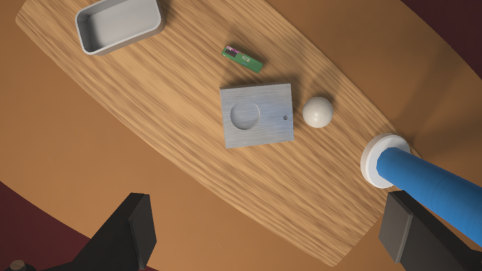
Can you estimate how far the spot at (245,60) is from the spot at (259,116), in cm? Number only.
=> 7.4
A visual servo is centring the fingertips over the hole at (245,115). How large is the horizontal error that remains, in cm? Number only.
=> 2.0
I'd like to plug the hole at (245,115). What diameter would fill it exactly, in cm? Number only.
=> 3.6
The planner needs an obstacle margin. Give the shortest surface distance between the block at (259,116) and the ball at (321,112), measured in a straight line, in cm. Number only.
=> 2.2
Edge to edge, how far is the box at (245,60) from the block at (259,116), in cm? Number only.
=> 1.5
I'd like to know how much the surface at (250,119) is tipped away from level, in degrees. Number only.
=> 0
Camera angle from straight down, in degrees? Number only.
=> 14
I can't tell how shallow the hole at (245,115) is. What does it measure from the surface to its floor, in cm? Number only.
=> 0.8
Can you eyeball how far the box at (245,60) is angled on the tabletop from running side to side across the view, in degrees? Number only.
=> 28
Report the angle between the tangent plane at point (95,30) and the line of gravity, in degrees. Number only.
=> 90
